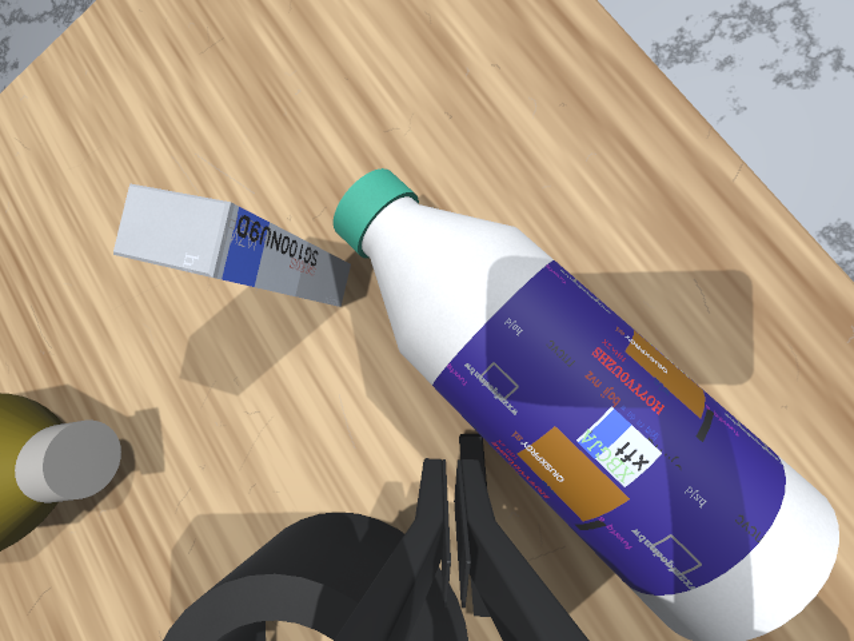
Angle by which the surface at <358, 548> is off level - 90 degrees
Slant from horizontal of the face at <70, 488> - 90 degrees
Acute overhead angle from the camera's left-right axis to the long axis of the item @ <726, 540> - 44 degrees
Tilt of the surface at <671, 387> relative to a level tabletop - 45 degrees
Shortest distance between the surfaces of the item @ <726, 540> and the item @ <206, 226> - 8 millimeters
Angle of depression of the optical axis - 78 degrees
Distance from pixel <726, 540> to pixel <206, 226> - 146 millimeters
